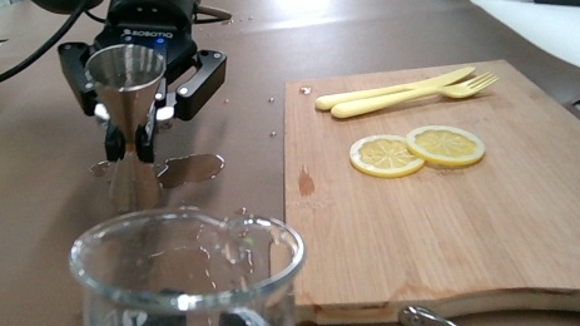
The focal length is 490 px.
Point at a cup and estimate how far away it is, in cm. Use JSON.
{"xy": [198, 310], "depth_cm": 10.5}
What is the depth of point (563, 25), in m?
0.658
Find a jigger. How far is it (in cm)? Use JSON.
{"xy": [125, 73], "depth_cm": 28.6}
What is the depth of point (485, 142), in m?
0.383
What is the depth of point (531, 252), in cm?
27.3
